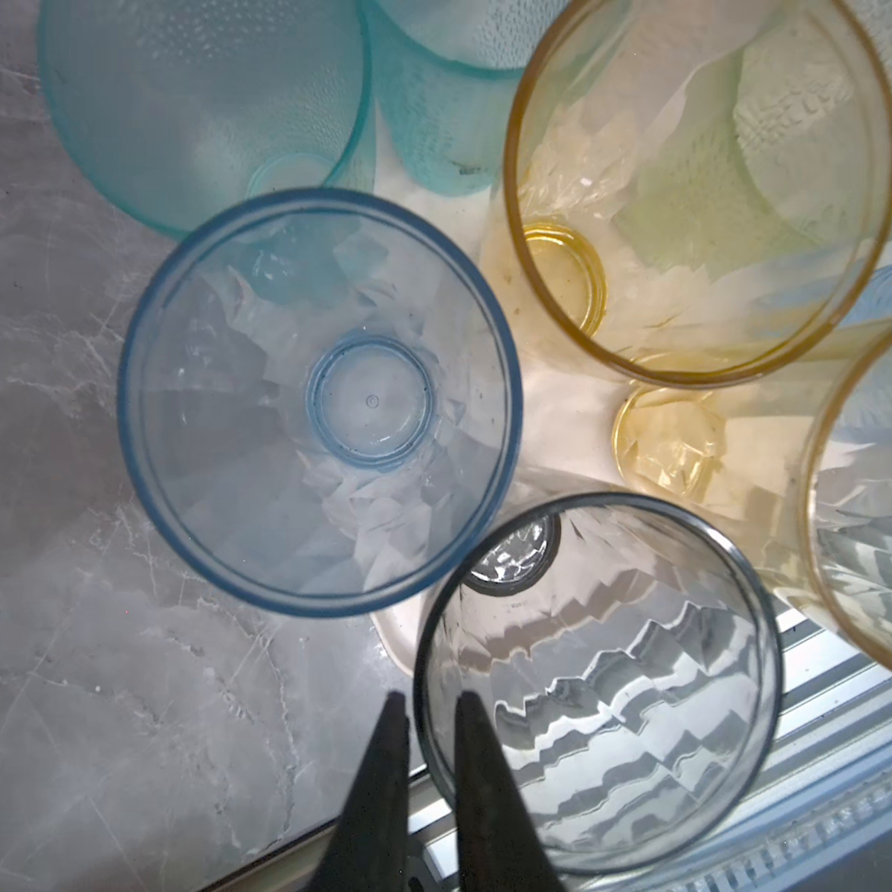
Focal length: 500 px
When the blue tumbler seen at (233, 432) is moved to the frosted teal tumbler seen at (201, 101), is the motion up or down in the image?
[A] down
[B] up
B
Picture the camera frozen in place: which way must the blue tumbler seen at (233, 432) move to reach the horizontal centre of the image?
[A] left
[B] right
B
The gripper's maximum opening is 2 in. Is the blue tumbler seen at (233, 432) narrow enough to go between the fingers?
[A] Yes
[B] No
B
